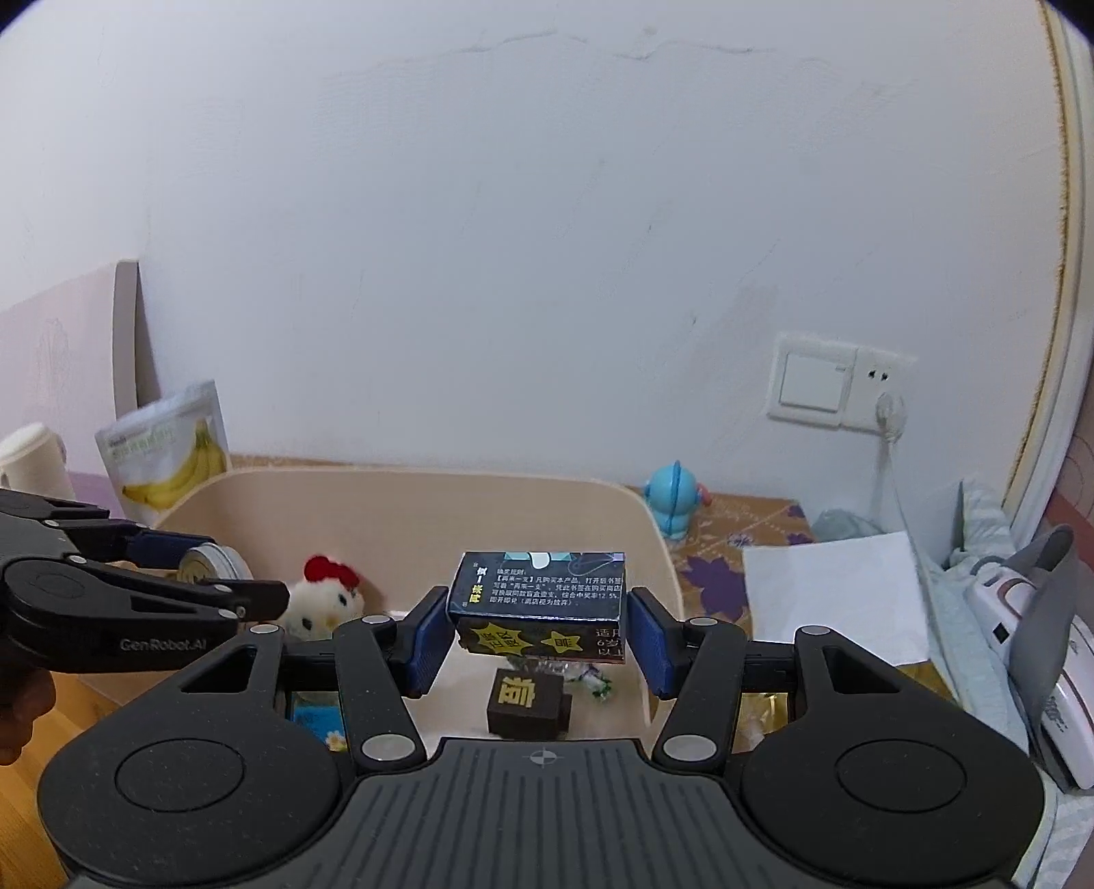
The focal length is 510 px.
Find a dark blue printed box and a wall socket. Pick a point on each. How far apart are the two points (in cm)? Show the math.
Dark blue printed box: pixel (541, 595), depth ≈ 12.0 cm
Wall socket: pixel (838, 379), depth ≈ 44.4 cm
Offset in the image plane ≈ 32.4 cm
Depth offset = 44.4 − 12.0 = 32.4 cm
Straight-line distance = √(offset in the image plane² + depth offset²) = √(32.4² + 32.4²) = 45.8 cm
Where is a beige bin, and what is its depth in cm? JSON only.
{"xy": [424, 492], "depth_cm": 30.9}
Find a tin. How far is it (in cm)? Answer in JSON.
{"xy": [209, 561], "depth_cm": 20.4}
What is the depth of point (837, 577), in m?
0.250
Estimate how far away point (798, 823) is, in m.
0.041
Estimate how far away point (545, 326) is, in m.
0.470
